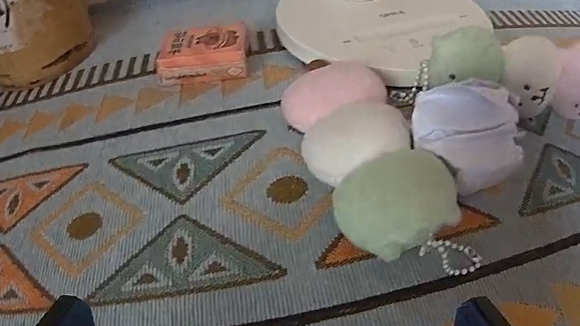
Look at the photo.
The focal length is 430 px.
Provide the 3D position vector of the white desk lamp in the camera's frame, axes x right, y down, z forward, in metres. (0.065, -0.112, 0.283)
